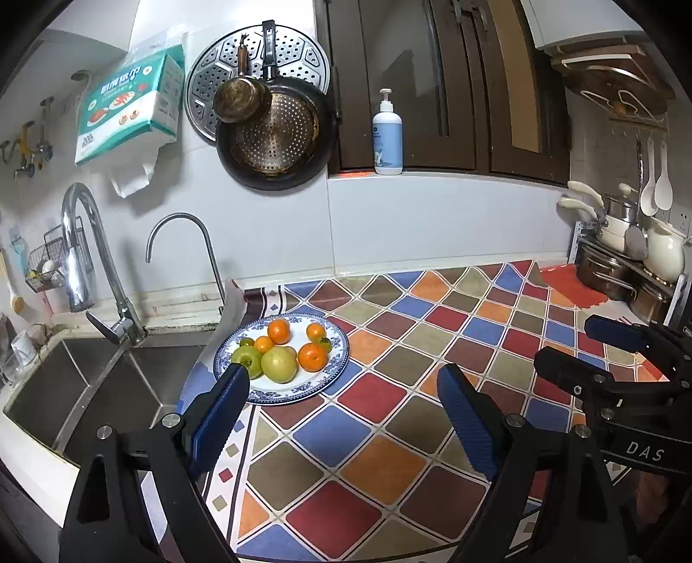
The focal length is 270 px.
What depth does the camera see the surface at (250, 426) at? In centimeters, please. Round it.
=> Looks like 29 cm.
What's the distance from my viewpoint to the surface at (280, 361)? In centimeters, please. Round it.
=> Approximately 34 cm.
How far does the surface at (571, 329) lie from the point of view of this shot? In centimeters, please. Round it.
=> About 39 cm.
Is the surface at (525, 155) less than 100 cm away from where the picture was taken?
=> yep
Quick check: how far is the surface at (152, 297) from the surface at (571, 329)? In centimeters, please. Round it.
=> ~97 cm
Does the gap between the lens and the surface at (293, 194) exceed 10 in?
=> yep
